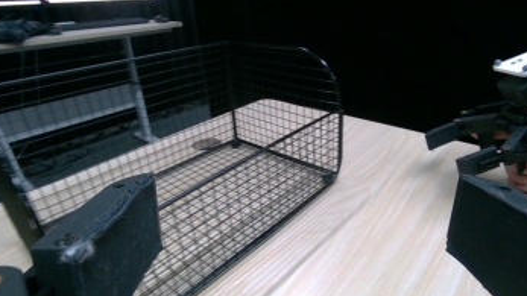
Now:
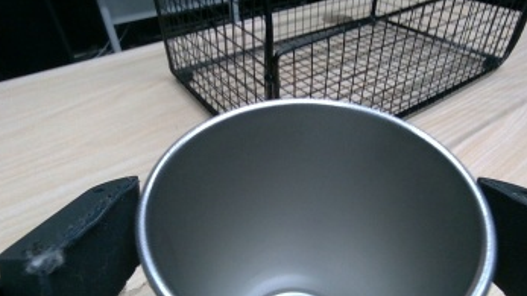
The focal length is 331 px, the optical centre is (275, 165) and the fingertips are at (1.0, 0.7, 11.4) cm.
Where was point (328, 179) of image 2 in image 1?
out of view
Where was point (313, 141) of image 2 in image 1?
out of view
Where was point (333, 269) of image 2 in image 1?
out of view
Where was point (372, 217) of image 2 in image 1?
out of view
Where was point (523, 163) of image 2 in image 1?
[343, 285]
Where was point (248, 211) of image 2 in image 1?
out of view
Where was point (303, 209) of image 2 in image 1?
out of view
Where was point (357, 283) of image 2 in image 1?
out of view
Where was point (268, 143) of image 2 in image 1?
out of view
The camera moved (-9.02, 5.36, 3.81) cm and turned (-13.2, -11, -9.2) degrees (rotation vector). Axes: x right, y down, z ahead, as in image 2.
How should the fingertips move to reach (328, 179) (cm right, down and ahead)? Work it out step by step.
Same point in image 1: out of view, so can't triangulate
Estimated depth ≈ 12.5 cm
Right of the camera = (x - centre x) * depth / focal length = (328 - 275) * 12.5 / 331 = 2.0 cm
Down from the camera = (y - centre y) * depth / focal length = (179 - 165) * 12.5 / 331 = 0.5 cm
From the fingertips = (right, down, depth) - fingertips = (2.0, 0.5, 12.5) - (1.0, 0.7, 11.4) = (1.0, -0.2, 1.1) cm
If I closed now, would that point be between the fingertips? maybe
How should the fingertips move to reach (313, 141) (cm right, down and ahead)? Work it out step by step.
Same point in image 1: out of view, so can't triangulate
Estimated depth ≈ 12.0 cm
Right of the camera = (x - centre x) * depth / focal length = (313 - 275) * 12.0 / 331 = 1.4 cm
Down from the camera = (y - centre y) * depth / focal length = (141 - 165) * 12.0 / 331 = -0.9 cm
From the fingertips = (right, down, depth) - fingertips = (1.4, -0.9, 12.0) - (1.0, 0.7, 11.4) = (0.4, -1.6, 0.6) cm
If I closed now, would that point be between the fingertips? maybe
